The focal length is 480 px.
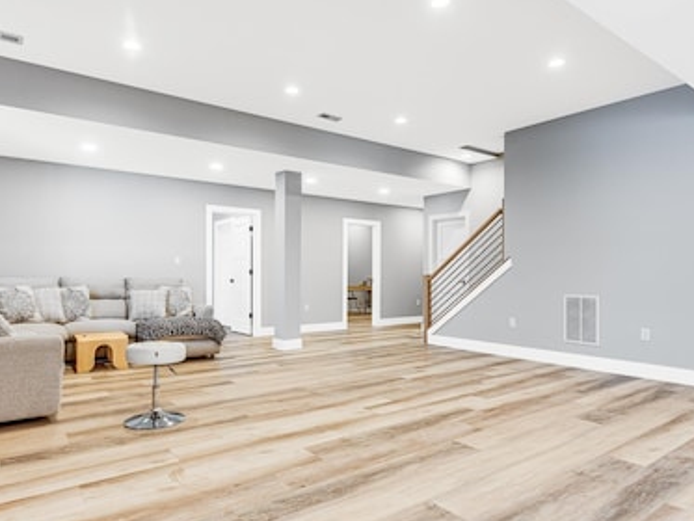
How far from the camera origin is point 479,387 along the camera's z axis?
14.2 ft

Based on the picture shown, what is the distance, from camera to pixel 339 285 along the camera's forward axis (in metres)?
9.13

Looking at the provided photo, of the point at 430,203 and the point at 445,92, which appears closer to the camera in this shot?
the point at 445,92

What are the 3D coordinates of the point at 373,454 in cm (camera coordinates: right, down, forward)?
(14, 110, 270)

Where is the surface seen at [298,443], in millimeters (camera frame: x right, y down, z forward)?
(-293, 1097, 2864)

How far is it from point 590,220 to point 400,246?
5.00m

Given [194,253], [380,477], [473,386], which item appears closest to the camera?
[380,477]

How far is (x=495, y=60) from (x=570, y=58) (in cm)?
60

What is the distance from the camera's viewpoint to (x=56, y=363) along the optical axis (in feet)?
10.7

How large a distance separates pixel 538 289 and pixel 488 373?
53.9 inches

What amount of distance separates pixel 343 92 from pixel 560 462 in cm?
379

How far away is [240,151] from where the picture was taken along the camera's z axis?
5.61 metres

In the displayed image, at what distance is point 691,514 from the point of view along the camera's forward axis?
2098mm

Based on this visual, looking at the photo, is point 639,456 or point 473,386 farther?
point 473,386

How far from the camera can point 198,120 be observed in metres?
5.19

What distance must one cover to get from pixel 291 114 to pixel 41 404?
12.6 ft

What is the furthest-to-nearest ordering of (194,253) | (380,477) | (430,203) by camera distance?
(430,203)
(194,253)
(380,477)

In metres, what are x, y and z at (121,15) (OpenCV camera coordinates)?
(-1.60, -1.73, 3.45)

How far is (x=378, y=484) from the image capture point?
2.33m

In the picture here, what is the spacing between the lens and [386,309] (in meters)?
9.69

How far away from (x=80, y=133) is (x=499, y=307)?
17.0ft

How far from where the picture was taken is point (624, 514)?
209 cm

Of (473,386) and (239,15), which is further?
(473,386)
